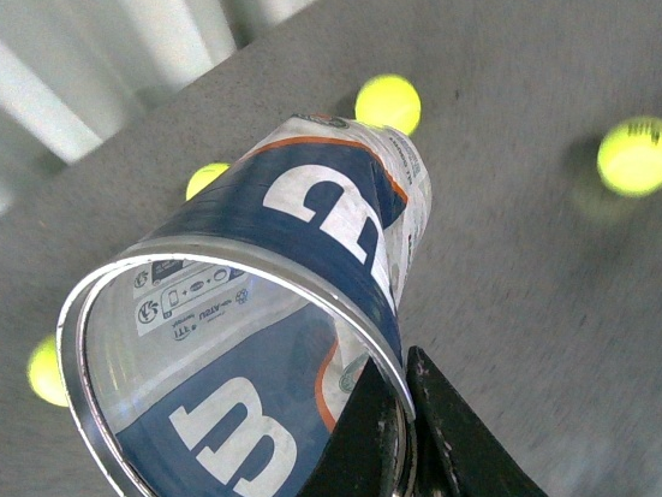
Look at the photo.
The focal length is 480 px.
pixel of the tennis can = column 315, row 223
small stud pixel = small stud not found
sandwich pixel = not in frame
